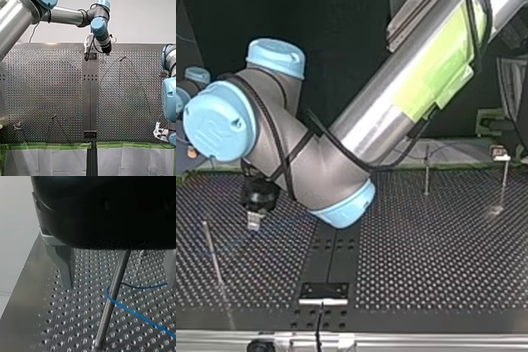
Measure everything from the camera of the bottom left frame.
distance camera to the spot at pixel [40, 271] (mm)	487
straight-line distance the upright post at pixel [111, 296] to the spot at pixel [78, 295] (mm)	138
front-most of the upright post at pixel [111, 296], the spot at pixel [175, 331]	upright post at pixel [111, 296]
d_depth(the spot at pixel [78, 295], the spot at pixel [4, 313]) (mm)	69
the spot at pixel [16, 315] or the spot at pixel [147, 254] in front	spot at pixel [16, 315]
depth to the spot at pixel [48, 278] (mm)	470
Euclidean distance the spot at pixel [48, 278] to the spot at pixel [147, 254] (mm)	282
